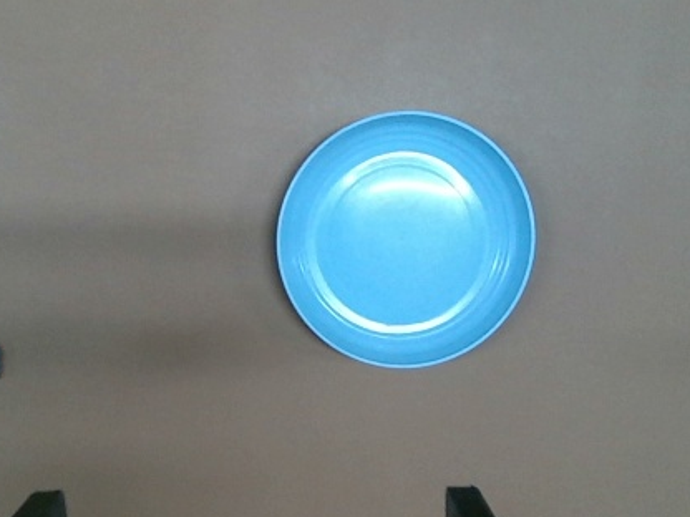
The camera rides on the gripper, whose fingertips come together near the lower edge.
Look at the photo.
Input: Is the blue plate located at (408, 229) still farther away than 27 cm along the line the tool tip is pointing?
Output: yes
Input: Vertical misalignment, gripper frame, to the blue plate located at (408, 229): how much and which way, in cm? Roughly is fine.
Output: 5 cm up
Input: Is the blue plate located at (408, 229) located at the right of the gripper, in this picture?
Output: yes
